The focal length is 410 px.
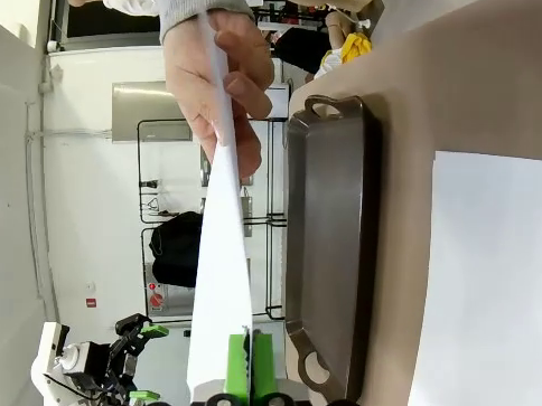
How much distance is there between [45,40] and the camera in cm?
371.1

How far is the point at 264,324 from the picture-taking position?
4509 mm

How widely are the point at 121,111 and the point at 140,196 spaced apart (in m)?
0.926

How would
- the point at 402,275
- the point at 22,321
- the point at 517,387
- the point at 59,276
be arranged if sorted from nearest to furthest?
1. the point at 517,387
2. the point at 402,275
3. the point at 22,321
4. the point at 59,276

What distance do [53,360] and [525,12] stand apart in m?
0.661

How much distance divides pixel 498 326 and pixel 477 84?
171 millimetres

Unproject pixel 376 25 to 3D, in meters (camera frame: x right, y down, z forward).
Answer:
(0.552, -0.928, 1.919)

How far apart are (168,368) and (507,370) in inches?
188.10

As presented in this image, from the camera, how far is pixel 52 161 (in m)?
3.903

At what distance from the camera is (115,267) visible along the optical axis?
164.26 inches

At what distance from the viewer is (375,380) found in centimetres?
42.0

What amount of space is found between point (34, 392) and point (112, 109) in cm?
301.8

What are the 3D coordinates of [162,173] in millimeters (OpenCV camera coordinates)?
(-1119, -313, 4108)

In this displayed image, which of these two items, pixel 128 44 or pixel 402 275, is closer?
pixel 402 275

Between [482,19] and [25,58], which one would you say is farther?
[25,58]

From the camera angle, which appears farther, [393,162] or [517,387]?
[393,162]

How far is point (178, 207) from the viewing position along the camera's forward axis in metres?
4.182

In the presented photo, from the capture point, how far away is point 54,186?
3.937 metres

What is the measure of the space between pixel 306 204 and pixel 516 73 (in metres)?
0.471

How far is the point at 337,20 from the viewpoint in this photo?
2166mm

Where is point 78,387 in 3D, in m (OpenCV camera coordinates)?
(-0.295, 0.281, 0.527)

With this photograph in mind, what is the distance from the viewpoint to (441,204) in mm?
313

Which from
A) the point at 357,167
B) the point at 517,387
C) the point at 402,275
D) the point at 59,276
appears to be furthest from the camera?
the point at 59,276
